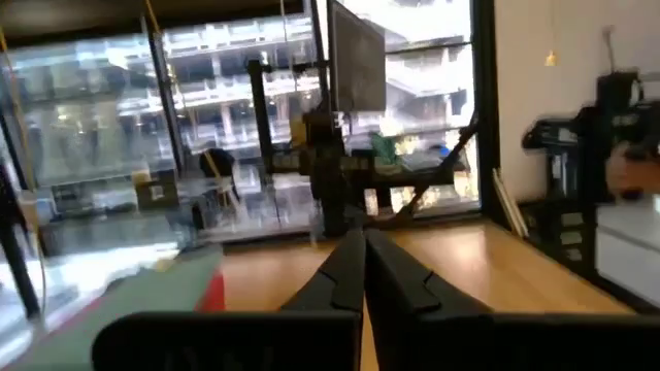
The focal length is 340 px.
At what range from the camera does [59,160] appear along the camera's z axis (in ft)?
11.161

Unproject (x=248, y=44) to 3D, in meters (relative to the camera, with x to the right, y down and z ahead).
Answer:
(-0.841, -1.427, 3.291)

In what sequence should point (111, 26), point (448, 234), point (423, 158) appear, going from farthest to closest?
point (111, 26) → point (423, 158) → point (448, 234)

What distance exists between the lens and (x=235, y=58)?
3.326 m

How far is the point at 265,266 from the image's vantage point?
697 mm

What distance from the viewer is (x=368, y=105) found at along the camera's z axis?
1369 millimetres

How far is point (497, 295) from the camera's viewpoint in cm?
47.4

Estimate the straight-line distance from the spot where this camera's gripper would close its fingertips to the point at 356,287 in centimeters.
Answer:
4.2

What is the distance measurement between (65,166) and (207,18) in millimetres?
2121

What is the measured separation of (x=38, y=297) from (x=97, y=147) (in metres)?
1.483

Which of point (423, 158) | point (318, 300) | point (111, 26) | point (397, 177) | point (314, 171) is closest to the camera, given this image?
point (318, 300)

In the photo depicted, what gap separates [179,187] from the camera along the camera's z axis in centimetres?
203.2

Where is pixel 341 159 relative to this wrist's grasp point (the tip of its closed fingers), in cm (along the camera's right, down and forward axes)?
(0.7, -7.5, 51.8)

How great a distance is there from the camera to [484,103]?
0.721 m

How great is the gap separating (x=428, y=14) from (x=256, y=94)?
7.685ft

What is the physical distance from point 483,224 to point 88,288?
11.006 ft

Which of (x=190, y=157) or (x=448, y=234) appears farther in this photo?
(x=190, y=157)

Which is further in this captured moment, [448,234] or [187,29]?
[187,29]

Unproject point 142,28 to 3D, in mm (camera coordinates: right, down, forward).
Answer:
(-1871, -1581, 3251)

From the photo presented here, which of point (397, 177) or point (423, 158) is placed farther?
point (423, 158)

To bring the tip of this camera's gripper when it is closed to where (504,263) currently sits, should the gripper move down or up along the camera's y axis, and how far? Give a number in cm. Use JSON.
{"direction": "down", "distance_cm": 10.8}

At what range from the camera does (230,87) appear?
3.381m

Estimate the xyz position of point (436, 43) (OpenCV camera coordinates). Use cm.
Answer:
(100.6, -140.6, 321.6)

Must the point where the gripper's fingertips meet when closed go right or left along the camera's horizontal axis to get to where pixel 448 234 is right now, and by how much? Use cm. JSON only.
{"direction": "right", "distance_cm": 24.1}

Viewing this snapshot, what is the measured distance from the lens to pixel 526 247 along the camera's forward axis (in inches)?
24.13

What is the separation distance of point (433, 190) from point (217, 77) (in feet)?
10.377

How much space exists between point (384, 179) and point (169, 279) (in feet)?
2.560
